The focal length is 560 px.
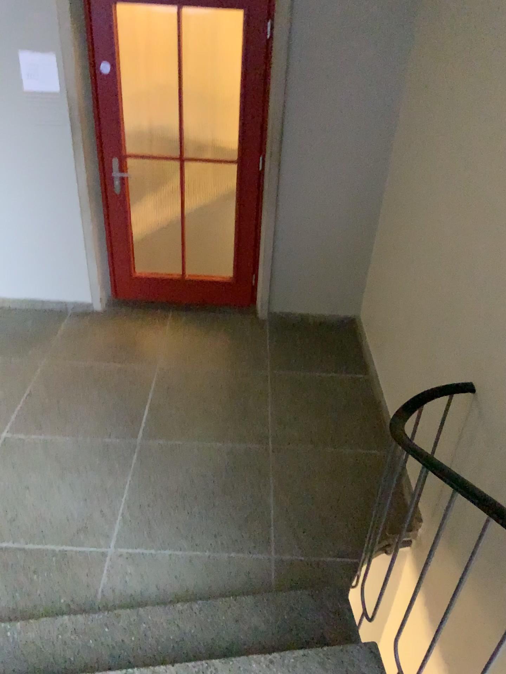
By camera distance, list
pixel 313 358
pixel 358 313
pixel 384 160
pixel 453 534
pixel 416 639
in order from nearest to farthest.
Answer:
pixel 453 534
pixel 416 639
pixel 384 160
pixel 313 358
pixel 358 313

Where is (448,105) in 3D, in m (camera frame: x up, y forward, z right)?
(1.02, 2.54, 0.89)

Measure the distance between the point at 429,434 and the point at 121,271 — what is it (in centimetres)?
262

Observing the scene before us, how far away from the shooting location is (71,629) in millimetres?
2072

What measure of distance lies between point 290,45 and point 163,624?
3.02 meters

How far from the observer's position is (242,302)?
425 cm

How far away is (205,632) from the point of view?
2.07 m

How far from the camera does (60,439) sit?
3.05 m

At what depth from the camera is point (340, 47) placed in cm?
320

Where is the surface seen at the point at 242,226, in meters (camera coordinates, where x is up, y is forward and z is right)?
(0.74, 4.01, -0.07)

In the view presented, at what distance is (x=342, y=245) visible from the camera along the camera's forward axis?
3.87 m

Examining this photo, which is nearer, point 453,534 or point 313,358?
point 453,534

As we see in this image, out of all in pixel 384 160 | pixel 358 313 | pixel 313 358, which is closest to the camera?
pixel 384 160

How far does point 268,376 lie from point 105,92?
206cm

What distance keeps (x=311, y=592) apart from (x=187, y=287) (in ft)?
8.19

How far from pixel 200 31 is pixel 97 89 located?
73 cm

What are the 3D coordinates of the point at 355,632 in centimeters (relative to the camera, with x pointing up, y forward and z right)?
(-113, 211, 39)

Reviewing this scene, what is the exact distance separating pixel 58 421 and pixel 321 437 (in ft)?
4.89

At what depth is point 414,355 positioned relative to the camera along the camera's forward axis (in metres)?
2.89

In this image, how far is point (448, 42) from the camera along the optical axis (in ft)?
8.45

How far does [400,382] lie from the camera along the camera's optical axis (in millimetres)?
3135

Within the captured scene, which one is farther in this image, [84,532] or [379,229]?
[379,229]
